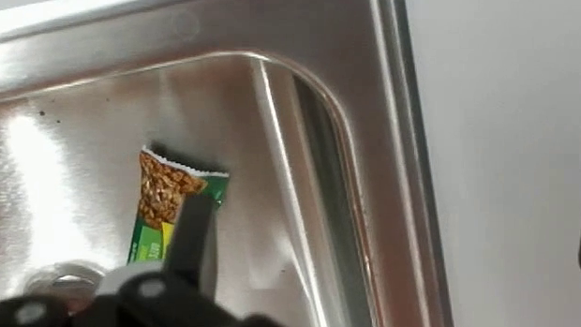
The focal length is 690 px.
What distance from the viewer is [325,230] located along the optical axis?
329 millimetres

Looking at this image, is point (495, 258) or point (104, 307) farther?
point (495, 258)

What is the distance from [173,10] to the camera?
0.272 m

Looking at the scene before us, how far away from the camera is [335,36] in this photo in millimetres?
270

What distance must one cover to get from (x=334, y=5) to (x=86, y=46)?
0.103 m

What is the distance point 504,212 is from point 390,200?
58mm

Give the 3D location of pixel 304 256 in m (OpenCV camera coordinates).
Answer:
(0.006, 0.045, 0.334)

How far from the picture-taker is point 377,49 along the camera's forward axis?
0.271 metres

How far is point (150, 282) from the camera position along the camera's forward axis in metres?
0.116

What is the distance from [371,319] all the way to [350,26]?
140 millimetres

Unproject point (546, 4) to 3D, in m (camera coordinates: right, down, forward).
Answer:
(0.102, -0.064, 0.277)

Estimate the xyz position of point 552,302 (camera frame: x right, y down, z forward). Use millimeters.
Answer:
(125, 66, 336)

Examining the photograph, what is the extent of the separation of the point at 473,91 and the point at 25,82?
19.1 cm

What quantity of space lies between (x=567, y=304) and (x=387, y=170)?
4.79 inches

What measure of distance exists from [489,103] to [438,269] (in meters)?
0.078

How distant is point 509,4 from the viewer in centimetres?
27.7

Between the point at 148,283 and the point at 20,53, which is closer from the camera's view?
the point at 148,283

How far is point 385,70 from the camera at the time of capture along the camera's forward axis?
0.275m

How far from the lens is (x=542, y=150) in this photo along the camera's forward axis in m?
0.303

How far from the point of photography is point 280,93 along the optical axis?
1.003 feet
